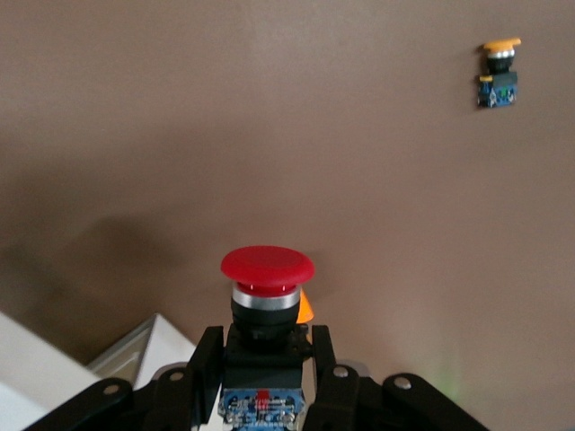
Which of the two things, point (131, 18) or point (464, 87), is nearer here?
point (131, 18)

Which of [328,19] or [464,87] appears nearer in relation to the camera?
[328,19]

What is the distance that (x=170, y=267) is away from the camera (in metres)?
0.488

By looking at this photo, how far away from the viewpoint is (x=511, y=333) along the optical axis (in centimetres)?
61.9

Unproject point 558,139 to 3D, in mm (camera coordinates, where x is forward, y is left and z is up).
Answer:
(495, -387, 111)

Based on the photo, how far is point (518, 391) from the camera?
67.8cm

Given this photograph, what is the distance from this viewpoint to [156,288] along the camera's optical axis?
497 millimetres

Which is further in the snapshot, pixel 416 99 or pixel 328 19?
pixel 416 99

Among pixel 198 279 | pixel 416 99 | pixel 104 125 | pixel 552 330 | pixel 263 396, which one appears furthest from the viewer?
pixel 552 330

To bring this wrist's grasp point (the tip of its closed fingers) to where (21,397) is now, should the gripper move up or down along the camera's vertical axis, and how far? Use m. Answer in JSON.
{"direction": "down", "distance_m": 0.101}

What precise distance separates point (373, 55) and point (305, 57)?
0.274ft

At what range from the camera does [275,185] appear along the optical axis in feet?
1.527

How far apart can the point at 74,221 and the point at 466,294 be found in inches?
23.63

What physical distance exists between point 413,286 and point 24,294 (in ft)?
1.866

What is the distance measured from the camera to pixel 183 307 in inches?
20.22

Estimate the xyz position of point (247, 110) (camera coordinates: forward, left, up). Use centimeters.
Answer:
(42.8, 5.2, 13.1)

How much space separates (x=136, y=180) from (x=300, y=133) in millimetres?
217

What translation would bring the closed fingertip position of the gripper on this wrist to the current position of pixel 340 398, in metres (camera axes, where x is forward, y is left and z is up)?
(-0.063, -0.026, 0.007)

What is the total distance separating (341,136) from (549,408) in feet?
2.385

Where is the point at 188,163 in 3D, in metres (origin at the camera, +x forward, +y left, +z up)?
(0.441, 0.128, 0.067)

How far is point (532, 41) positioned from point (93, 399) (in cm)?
57.4

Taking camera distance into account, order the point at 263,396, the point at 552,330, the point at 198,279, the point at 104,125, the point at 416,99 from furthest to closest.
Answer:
the point at 552,330 > the point at 198,279 > the point at 416,99 > the point at 104,125 > the point at 263,396

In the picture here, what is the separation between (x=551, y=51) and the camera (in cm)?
44.9

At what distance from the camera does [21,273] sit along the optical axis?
0.463 metres

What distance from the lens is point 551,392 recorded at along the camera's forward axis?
692 millimetres

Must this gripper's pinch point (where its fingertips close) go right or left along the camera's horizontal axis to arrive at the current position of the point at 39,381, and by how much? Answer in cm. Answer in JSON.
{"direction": "left", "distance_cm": 22.5}

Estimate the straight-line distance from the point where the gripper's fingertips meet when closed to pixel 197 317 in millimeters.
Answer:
391
